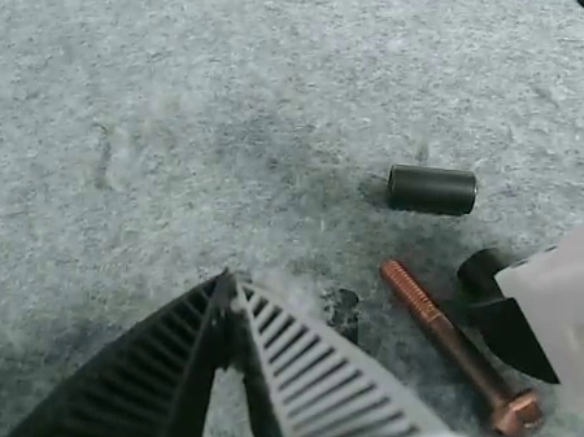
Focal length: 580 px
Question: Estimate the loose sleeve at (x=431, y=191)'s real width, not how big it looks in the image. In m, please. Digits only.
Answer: 0.018

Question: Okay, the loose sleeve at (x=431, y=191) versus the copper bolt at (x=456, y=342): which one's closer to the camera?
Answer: copper bolt

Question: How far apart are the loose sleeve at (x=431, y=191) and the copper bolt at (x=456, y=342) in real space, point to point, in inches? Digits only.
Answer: 2.6

